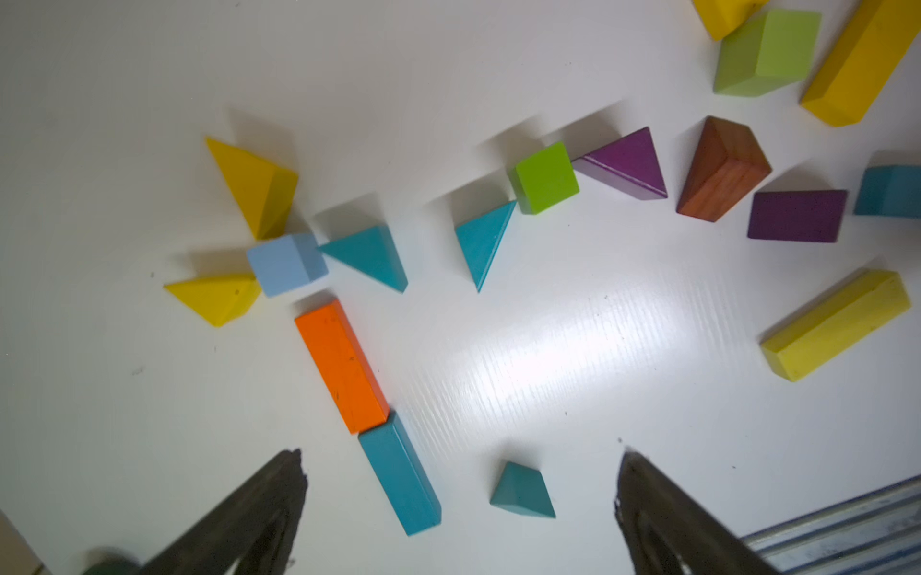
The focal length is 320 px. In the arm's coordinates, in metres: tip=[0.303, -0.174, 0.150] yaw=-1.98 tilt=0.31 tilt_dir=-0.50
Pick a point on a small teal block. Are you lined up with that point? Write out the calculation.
Small teal block: at (388, 450)
Spot straight below the gripper: (453, 327)
Offset right in the image ≈ -0.048 m
Offset up in the image ≈ -0.084 m
Image right, in the arm's axes = (cos(yaw), sin(yaw)) = (cos(-1.98), sin(-1.98)) = (-0.398, -0.917)
Image up, in the arm's axes = (-sin(yaw), cos(yaw)) = (0.917, -0.398)
Move = offset right * image right + offset up * image up = -0.048 * (-0.398, -0.917) + (-0.084) * (0.917, -0.398) = (-0.058, 0.077) m
New position = tip + move = (0.303, -0.174) + (-0.058, 0.077) = (0.245, -0.097) m
Length of the move = sqrt((-0.058)^2 + 0.077^2) = 0.096 m
Lined up (within 0.02 m)? 0.096 >= 0.02, so no
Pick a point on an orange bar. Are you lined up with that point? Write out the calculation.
Orange bar: at (327, 334)
Spot straight below the gripper: (453, 327)
Offset right in the image ≈ -0.085 m
Offset up in the image ≈ 0.000 m
Image right, in the arm's axes = (cos(yaw), sin(yaw)) = (cos(-1.98), sin(-1.98)) = (-0.398, -0.917)
Image up, in the arm's axes = (-sin(yaw), cos(yaw)) = (0.917, -0.398)
Move = offset right * image right + offset up * image up = -0.085 * (-0.398, -0.917) + 0.000 * (0.917, -0.398) = (0.034, 0.078) m
New position = tip + move = (0.303, -0.174) + (0.034, 0.078) = (0.337, -0.096) m
Length of the move = sqrt(0.034^2 + 0.078^2) = 0.085 m
Lined up (within 0.02 m)? 0.085 >= 0.02, so no
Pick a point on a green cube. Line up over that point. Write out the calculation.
Green cube: at (765, 54)
Spot straight below the gripper: (453, 327)
Offset right in the image ≈ 0.169 m
Offset up in the image ≈ 0.152 m
Image right, in the arm's axes = (cos(yaw), sin(yaw)) = (cos(-1.98), sin(-1.98)) = (-0.398, -0.917)
Image up, in the arm's axes = (-sin(yaw), cos(yaw)) = (0.917, -0.398)
Move = offset right * image right + offset up * image up = 0.169 * (-0.398, -0.917) + 0.152 * (0.917, -0.398) = (0.072, -0.215) m
New position = tip + move = (0.303, -0.174) + (0.072, -0.215) = (0.375, -0.389) m
Length of the move = sqrt(0.072^2 + (-0.215)^2) = 0.227 m
Already lined up (within 0.02 m)? 0.227 >= 0.02, so no
